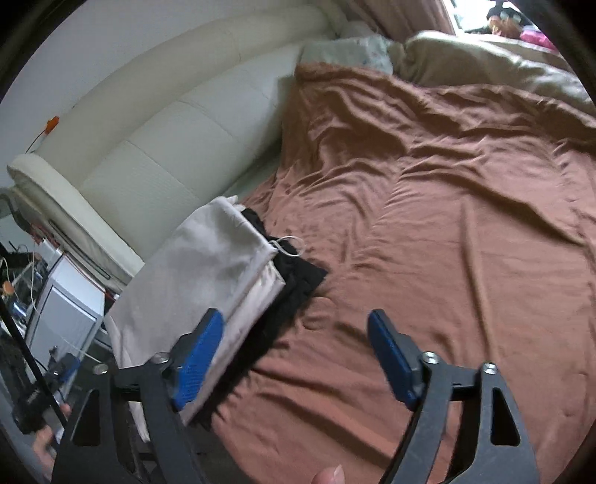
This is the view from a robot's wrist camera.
Euclidean the point at 119,171–the point at 169,217 (mm) ... 243
the point at 357,241 distance to camera (mm) ... 379
depth offset the point at 277,68 relative to the point at 119,171 (mm) ... 212
the point at 169,217 distance from viewpoint (mm) ... 678
est. distance the point at 349,119 to the point at 357,241 (mm) ... 387
depth of the point at 147,234 (mm) ... 639
Euclidean the point at 277,68–the point at 147,234 (mm) ... 845
camera-to-point at 491,239 distance (mm) ... 250
